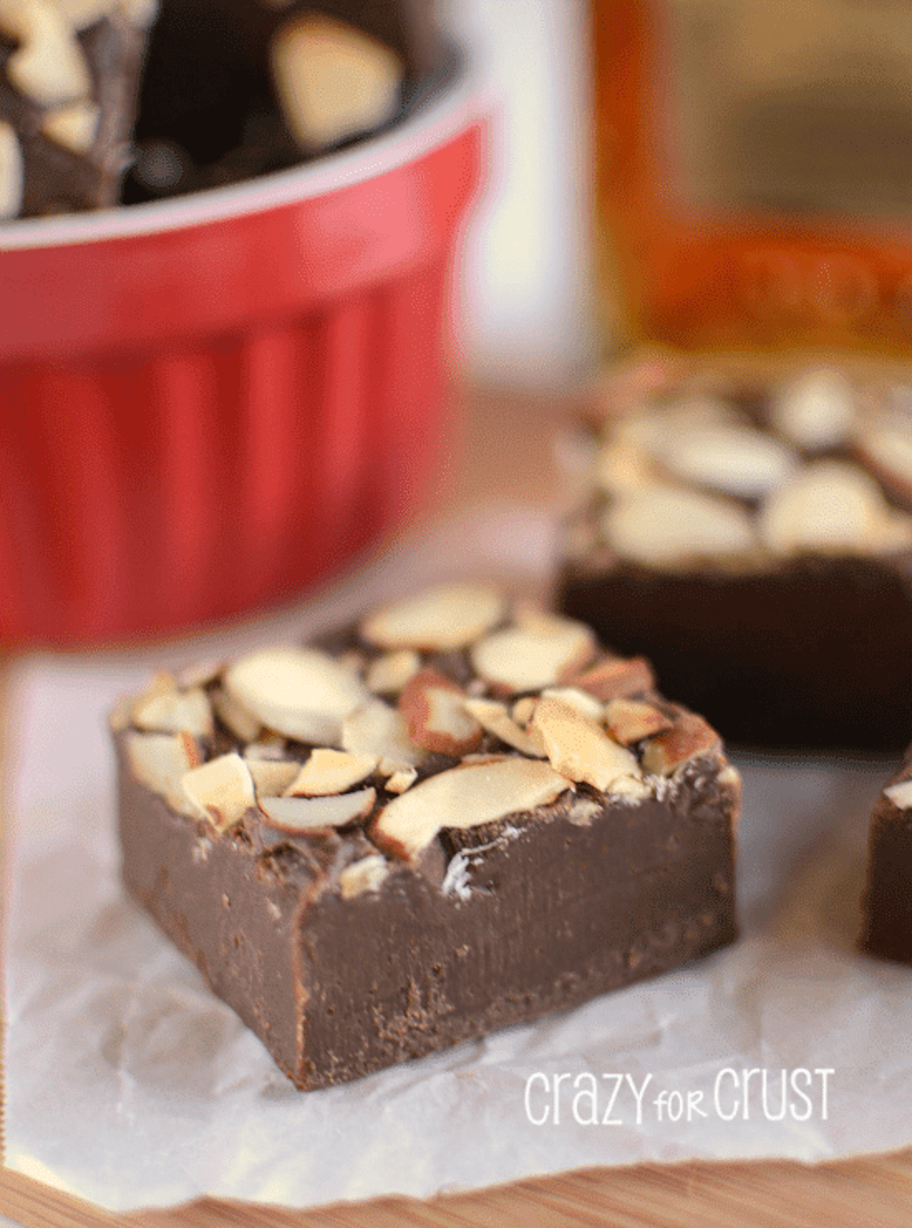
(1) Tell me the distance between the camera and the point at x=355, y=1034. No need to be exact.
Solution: 14 centimeters.
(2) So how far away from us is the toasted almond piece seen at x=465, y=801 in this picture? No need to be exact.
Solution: 14 centimeters.
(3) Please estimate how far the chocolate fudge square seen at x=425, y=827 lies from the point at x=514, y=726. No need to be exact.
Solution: 1 centimeter.
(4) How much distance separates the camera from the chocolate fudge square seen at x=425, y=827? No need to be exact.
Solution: 13 centimeters.
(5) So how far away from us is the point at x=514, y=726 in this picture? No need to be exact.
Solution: 14 centimeters.
